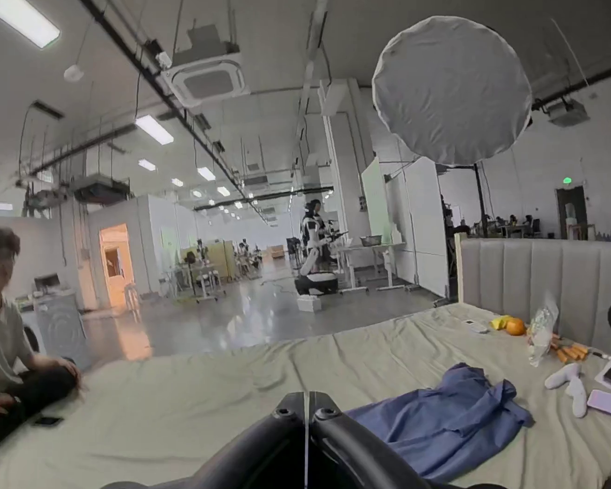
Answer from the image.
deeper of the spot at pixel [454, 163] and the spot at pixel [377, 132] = the spot at pixel [377, 132]
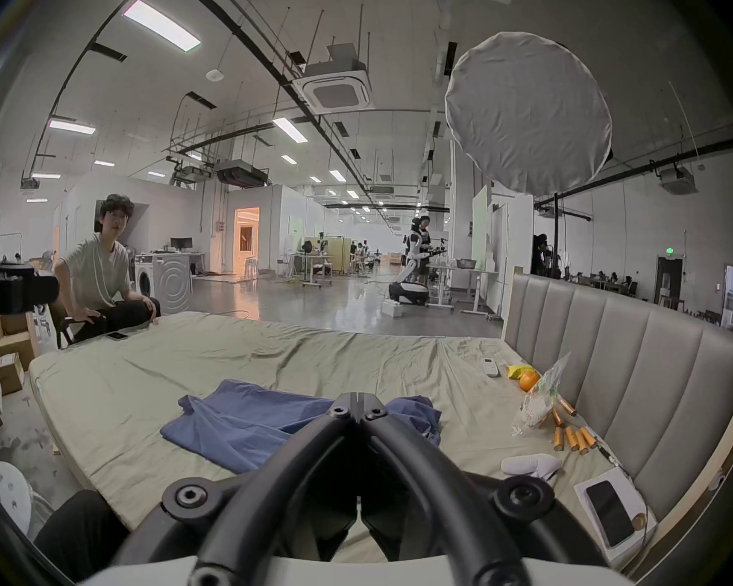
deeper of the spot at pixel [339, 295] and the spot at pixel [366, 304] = the spot at pixel [339, 295]
